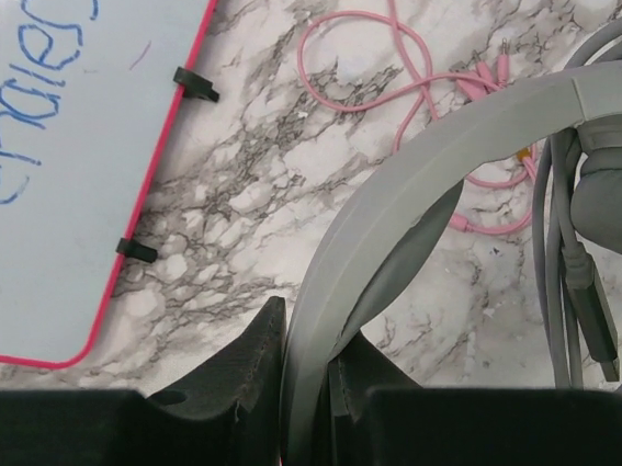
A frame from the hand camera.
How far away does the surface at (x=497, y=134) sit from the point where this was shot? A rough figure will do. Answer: 0.09 m
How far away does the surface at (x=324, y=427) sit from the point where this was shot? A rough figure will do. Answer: 0.10 m
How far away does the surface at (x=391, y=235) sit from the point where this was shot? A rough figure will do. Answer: 0.09 m
